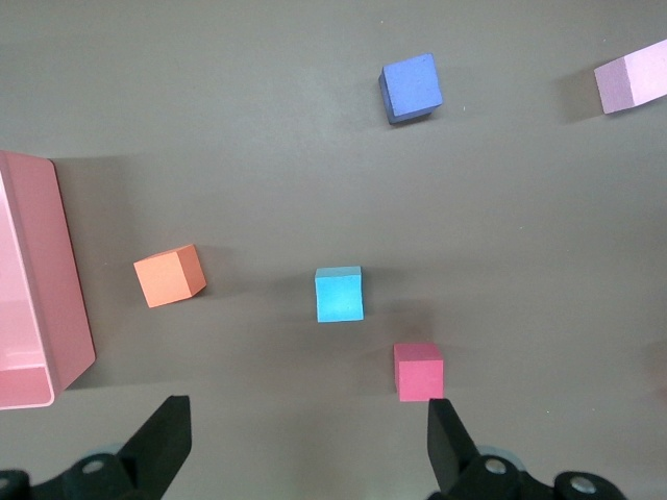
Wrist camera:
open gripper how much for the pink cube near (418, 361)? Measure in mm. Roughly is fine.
62 mm.
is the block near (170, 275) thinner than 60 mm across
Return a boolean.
False
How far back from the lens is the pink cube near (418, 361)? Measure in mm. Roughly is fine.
525 mm.
